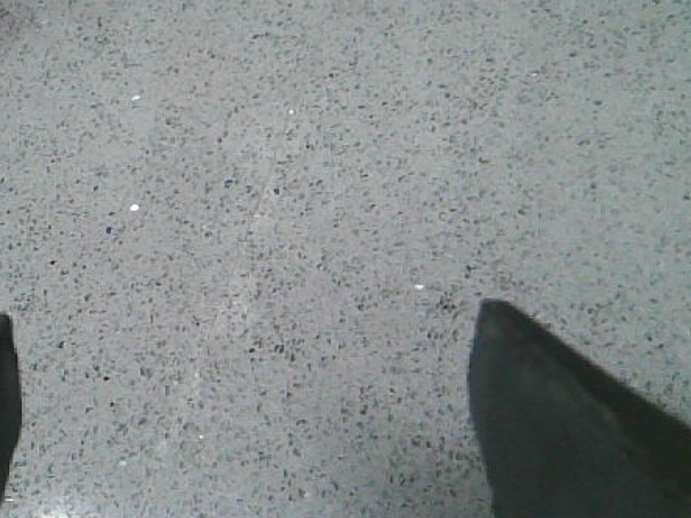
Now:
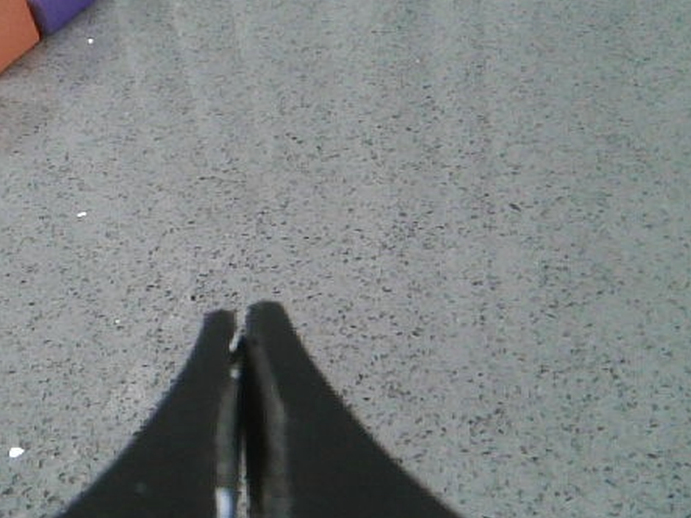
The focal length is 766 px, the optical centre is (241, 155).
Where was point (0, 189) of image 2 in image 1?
[40, 74]
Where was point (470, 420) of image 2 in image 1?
[588, 308]
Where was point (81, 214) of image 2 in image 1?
[135, 98]
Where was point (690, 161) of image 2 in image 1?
out of view
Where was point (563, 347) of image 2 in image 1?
[682, 213]
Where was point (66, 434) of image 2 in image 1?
[183, 357]
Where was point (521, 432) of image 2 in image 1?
[643, 317]
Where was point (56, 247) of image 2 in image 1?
[119, 142]
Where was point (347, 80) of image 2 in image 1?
out of view
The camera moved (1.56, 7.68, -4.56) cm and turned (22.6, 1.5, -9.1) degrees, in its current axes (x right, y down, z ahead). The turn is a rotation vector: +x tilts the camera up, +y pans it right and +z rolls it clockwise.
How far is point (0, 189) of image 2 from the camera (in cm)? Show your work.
Match in image 1: (40, 74)
Lens distortion: small
With the camera's turn undone = (40, 74) rotated by (-22.6, -1.5, 9.1) degrees = (3, 347)
Disparity in y = 347 - 189 = 158 px
Pixels from centre = 347 - 155 = 192 px
Depth = (focal length * move down - pixels from centre * move ahead) / disparity = (766 * 7.68 - 192 * (-4.56)) / 158 = (5882.88 - (-875.52)) / 158 = 6758.4 / 158 = 42.8 cm
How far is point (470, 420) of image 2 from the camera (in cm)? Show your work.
Match in image 1: (588, 308)
Lens distortion: small
With the camera's turn undone = (588, 308) rotated by (-22.6, -1.5, 9.1) degrees = (569, 731)
Disparity in y = 731 - 420 = 311 px
Pixels from centre = 731 - 155 = 576 px
Depth = (focal length * move down - pixels from centre * move ahead) / disparity = (766 * 7.68 - 576 * (-4.56)) / 311 = (5882.88 - (-2626.56)) / 311 = 8509.44 / 311 = 27.4 cm
